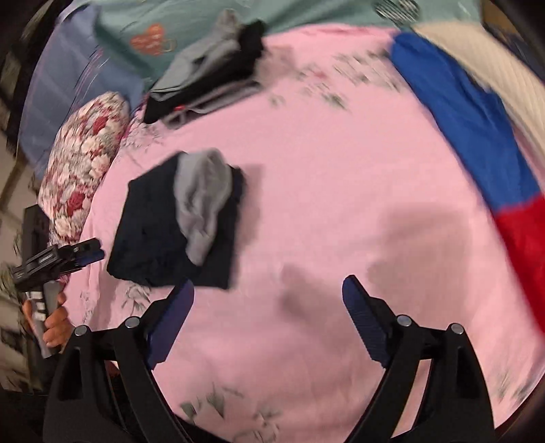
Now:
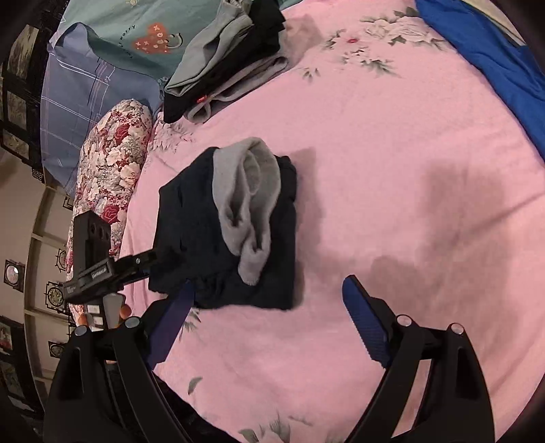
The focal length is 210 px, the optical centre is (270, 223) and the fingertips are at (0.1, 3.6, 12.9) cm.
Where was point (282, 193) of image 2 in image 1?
[231, 195]
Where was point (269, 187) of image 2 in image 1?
[219, 189]
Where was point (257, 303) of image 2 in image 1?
[199, 282]
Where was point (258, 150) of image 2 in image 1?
[217, 160]
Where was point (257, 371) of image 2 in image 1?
[195, 345]
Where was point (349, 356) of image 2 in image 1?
[275, 333]
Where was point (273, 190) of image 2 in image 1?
[222, 191]
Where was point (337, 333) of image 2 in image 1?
[265, 312]
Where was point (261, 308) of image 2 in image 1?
[202, 287]
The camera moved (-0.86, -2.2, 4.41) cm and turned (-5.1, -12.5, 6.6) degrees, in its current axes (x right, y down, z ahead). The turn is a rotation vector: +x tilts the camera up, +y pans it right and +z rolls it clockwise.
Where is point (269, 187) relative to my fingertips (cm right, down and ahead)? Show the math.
Match in image 1: (219, 189)
Lens distortion: small
Corrected for the turn = (219, 189) rotated by (5.1, 12.5, -6.6) degrees = (261, 174)
Parallax in y = 174 - 187 = -13 px
Pixels from centre = 174 - 223 = -49 px
Depth = (focal length · move down - pixels from centre · move ahead) / parallax = (210 · (-2.2) - (-49) · 4.41) / (-13) = (-462 - (-216.09)) / (-13) = -245.91 / (-13) = 18.9 cm
Right of the camera = (x - centre x) · depth / focal length = (269 - 270) · 18.9 / 210 = -0.1 cm
Down from the camera = (y - centre y) · depth / focal length = (187 - 223) · 18.9 / 210 = -3.2 cm
From the fingertips = (right, down, depth) - fingertips = (-0.1, -3.2, 18.9) - (0.1, 3.6, 12.9) = (-0.2, -6.8, 6.0) cm
Would closing now pinch that exact spot? no
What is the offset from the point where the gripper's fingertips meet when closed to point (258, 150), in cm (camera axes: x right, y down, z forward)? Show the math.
Match in image 1: (217, 160)
Lens distortion: small
Corrected for the turn = (217, 160) rotated by (5.1, 12.5, -6.6) degrees = (255, 146)
Parallax in y = 146 - 150 = -4 px, too small to triangulate
Depth by eye ≈ 17.9 cm
Right of the camera ≈ -1.0 cm
Down from the camera ≈ -6.4 cm
From the fingertips = (right, down, depth) - fingertips = (-1.0, -6.4, 17.9) - (0.1, 3.6, 12.9) = (-1.1, -10.0, 5.0) cm
Would closing now pinch that exact spot? no
